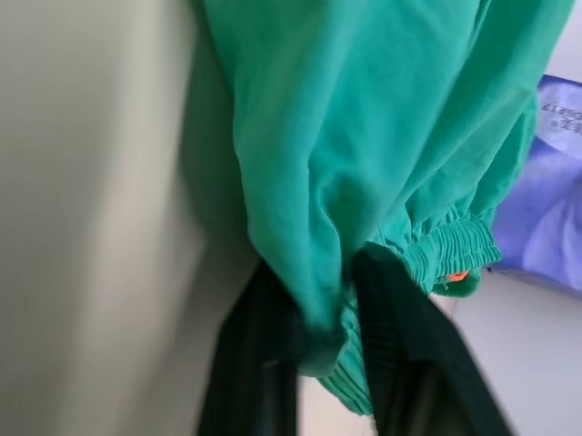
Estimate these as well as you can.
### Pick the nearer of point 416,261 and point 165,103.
point 165,103

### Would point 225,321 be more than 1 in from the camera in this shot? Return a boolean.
True

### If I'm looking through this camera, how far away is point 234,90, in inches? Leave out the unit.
2.7

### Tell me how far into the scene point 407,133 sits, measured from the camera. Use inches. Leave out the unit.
3.0

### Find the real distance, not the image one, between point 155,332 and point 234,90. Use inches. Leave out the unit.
2.0

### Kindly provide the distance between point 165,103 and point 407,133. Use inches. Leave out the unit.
1.9

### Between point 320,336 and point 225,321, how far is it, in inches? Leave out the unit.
0.9

